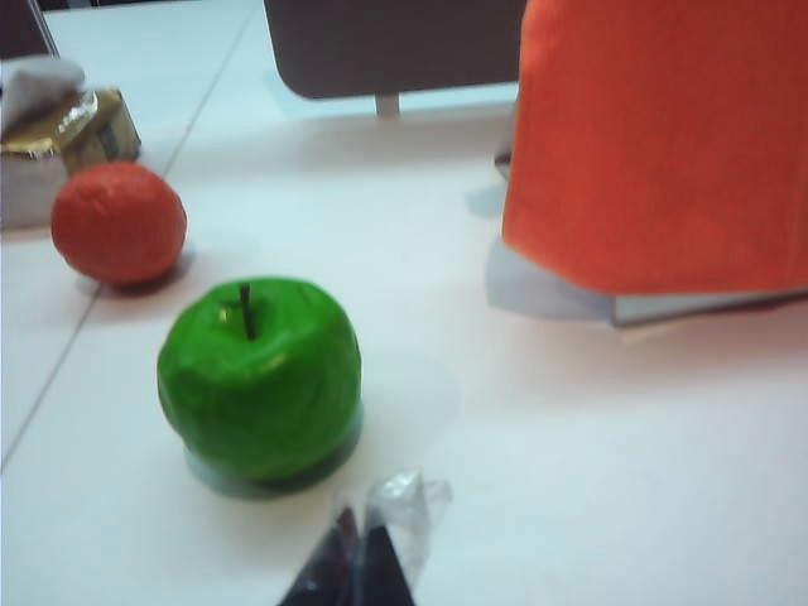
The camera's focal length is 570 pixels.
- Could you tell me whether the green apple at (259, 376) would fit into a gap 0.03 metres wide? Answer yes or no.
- No.
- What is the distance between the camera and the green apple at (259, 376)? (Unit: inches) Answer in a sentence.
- The green apple at (259, 376) is at a depth of 8.1 inches.
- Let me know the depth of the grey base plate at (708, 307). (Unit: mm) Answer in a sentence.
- The estimated depth of the grey base plate at (708, 307) from the camera is 312 millimetres.
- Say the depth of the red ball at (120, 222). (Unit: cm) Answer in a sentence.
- The camera is separated from the red ball at (120, 222) by 32.8 centimetres.
